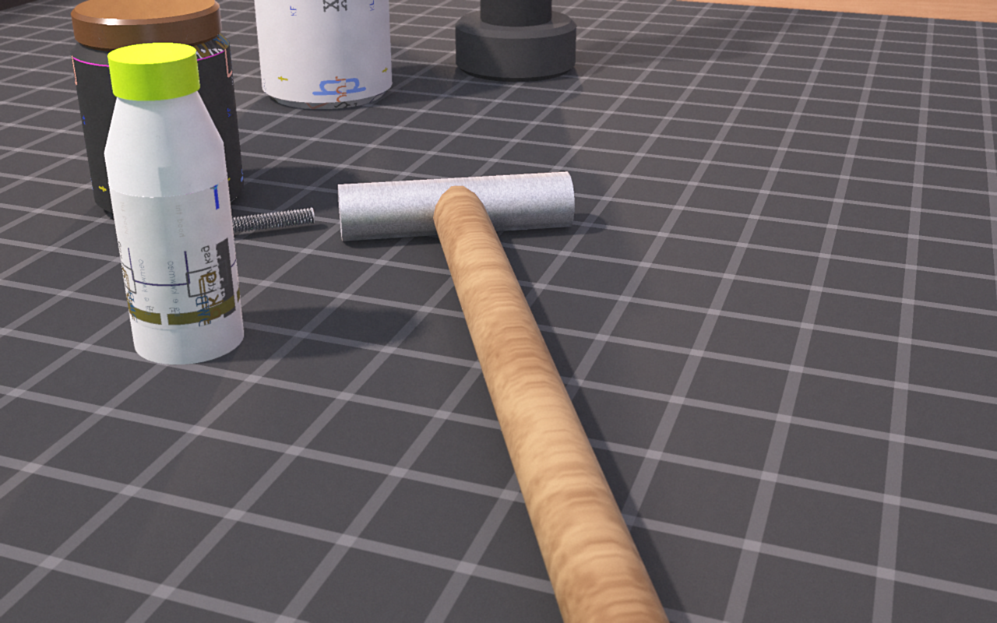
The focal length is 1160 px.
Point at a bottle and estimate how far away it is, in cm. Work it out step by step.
Pixel: (171, 208)
Endpoints: (148, 44), (195, 362)
Span in the image = √((195 - 148)² + (362 - 44)²) = 321 px
True span ≈ 11.8 cm
Depth = focal length × true span / span in the image = 1160 × 11.8 / 321 = 42.6 cm
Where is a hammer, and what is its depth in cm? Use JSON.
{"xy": [522, 376], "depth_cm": 38.1}
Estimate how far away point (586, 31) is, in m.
0.94
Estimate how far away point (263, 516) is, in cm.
35.3
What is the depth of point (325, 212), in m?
0.58
